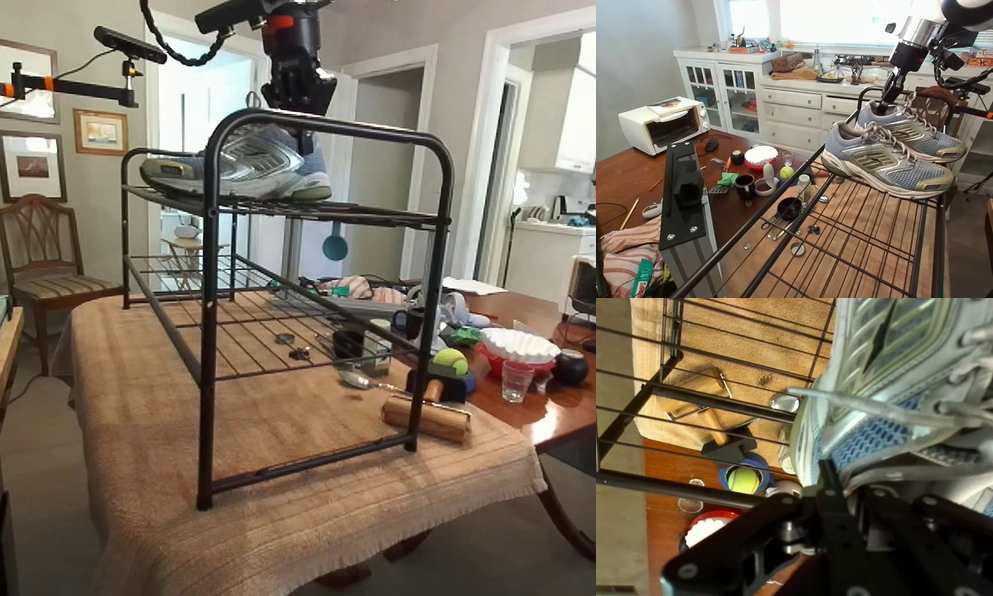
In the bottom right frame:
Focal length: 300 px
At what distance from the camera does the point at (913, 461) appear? Close to 13.4 cm.
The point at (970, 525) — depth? The point at (970, 525) sits about 10.8 cm away.
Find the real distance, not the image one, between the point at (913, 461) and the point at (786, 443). I get 41.6 cm.
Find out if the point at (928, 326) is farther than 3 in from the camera yes
